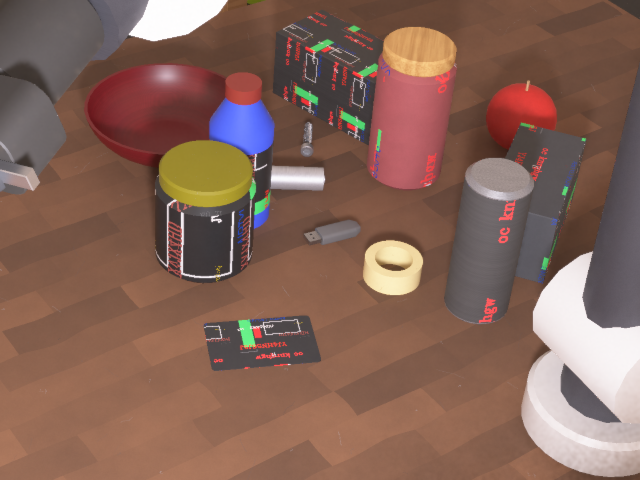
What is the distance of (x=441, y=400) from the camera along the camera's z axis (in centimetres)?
103.0

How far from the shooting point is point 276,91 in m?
1.34

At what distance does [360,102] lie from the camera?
1.27 metres

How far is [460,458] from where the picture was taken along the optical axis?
985 millimetres

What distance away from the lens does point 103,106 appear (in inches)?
49.86

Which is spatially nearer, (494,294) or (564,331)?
(564,331)

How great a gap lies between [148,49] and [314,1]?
0.695 feet

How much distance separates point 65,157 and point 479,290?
1.353ft

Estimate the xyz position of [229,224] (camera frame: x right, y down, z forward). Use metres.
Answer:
(-0.072, -0.012, 1.077)

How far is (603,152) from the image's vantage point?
130.9cm

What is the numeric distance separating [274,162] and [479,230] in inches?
11.04

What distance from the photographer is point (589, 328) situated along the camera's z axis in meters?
0.94

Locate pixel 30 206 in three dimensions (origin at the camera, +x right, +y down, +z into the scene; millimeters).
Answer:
(-252, -29, 1179)

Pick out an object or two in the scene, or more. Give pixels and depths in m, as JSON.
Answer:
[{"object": "jar", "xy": [204, 211], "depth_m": 1.065}]

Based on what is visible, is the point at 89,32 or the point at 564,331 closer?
the point at 89,32

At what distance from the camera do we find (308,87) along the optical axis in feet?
4.30

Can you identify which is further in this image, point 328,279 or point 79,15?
point 328,279

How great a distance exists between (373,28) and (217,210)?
1.537 ft
